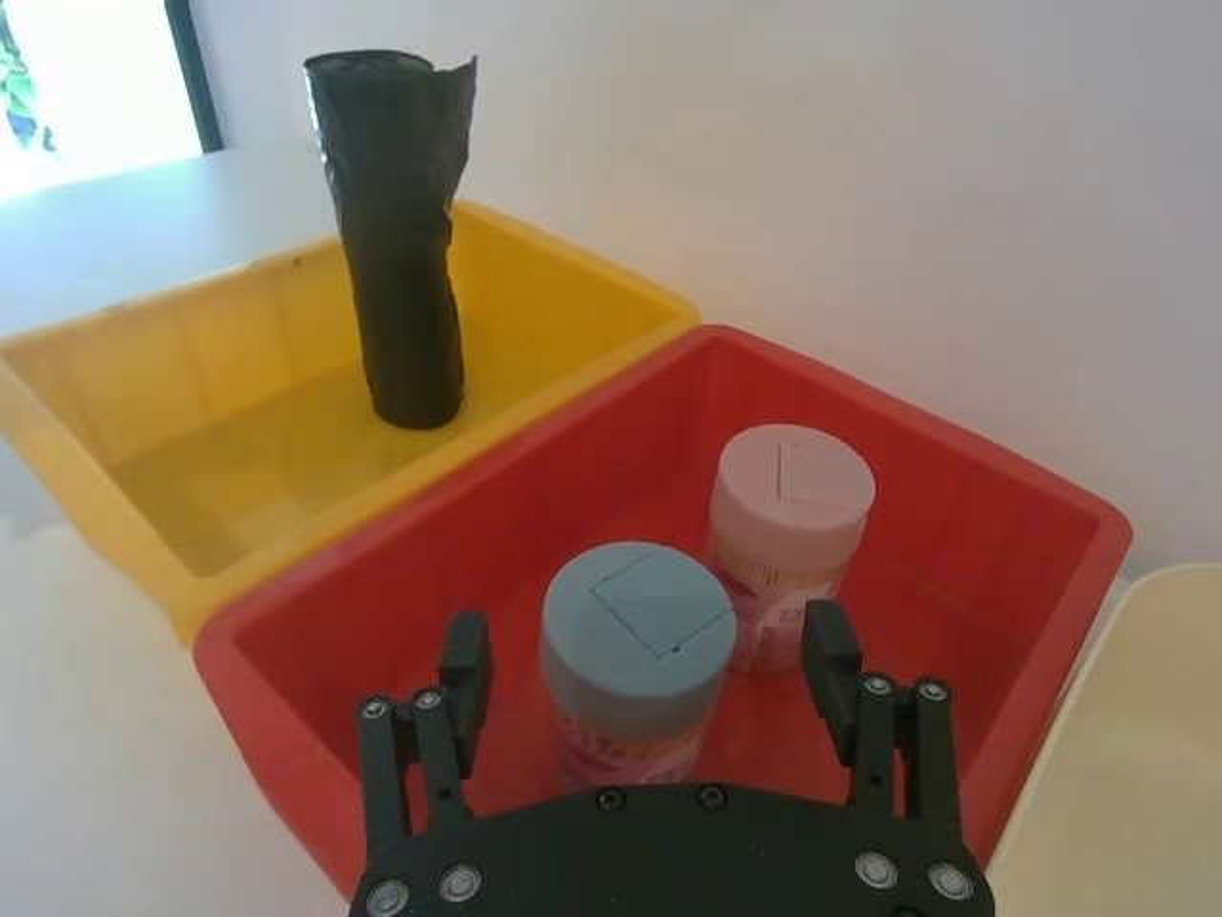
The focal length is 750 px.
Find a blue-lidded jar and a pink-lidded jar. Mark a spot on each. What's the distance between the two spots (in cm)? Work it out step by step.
Blue-lidded jar: at (634, 661), depth ≈ 17.5 cm
Pink-lidded jar: at (791, 537), depth ≈ 21.9 cm
Offset across the image ≈ 5.3 cm
Depth offset = 21.9 − 17.5 = 4.4 cm
Distance = √(offset across the image² + depth offset²) = √(5.3² + 4.4²) = 6.9 cm
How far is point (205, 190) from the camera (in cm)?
54.0
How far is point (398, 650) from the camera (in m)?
0.245
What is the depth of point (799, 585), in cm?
23.1
